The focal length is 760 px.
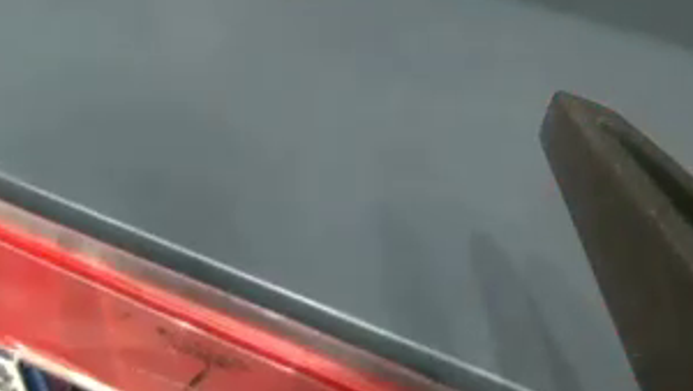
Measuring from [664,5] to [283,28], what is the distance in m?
0.121

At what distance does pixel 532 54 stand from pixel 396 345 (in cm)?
10.5

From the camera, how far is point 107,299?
0.175 m

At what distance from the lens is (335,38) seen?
22.7 centimetres

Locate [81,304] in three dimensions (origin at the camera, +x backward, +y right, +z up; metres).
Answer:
(-0.177, -0.064, -0.027)

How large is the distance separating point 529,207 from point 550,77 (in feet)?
0.157

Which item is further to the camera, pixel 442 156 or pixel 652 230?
pixel 442 156

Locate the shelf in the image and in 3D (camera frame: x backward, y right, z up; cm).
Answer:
[278,22], at (-22.7, -2.1, 5.3)

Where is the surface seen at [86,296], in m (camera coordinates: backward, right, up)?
(-0.176, -0.062, -0.025)

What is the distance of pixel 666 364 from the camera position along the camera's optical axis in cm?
10.1

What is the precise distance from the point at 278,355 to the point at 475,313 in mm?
46

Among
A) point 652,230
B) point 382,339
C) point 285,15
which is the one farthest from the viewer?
point 285,15

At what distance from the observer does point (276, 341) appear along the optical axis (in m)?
0.172

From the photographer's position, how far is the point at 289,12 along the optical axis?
230mm

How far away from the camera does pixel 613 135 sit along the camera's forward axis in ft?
0.385

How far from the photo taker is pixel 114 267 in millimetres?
170

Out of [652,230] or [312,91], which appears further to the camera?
[312,91]

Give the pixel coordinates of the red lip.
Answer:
[163, 299]

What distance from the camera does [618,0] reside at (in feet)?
0.830
